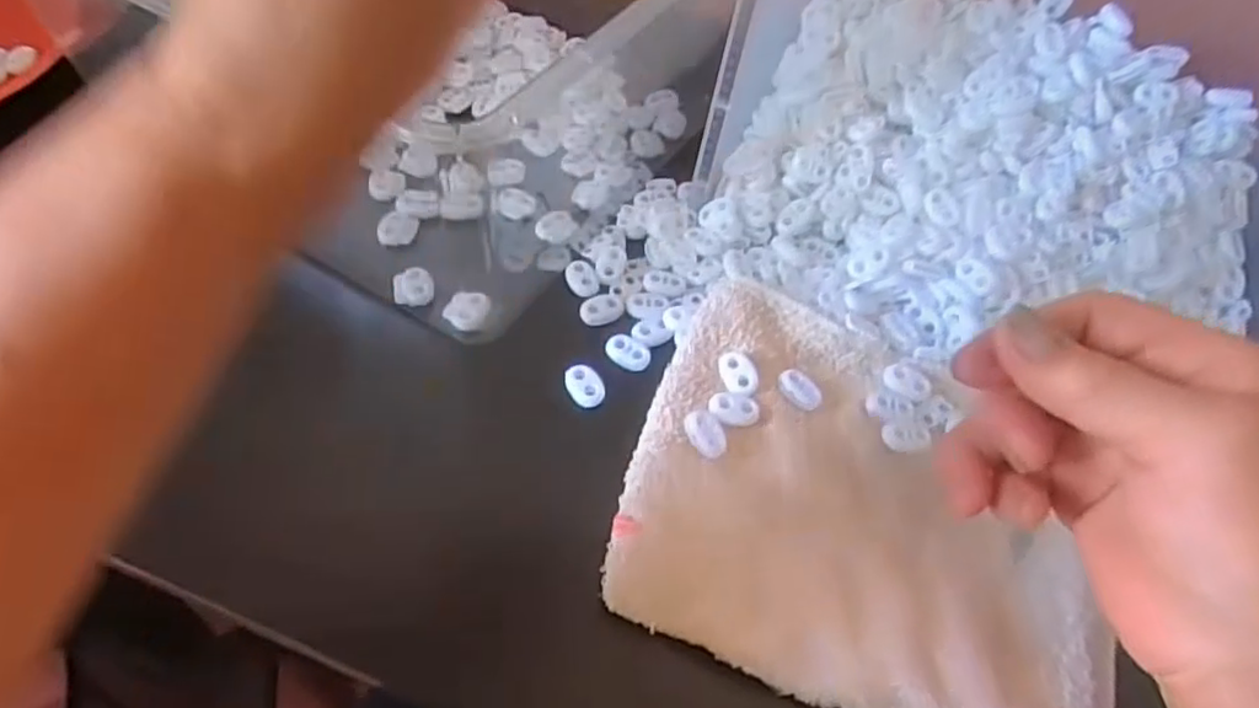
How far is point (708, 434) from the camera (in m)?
0.330
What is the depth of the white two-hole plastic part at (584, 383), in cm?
35.8
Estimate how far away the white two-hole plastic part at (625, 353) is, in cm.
37.4
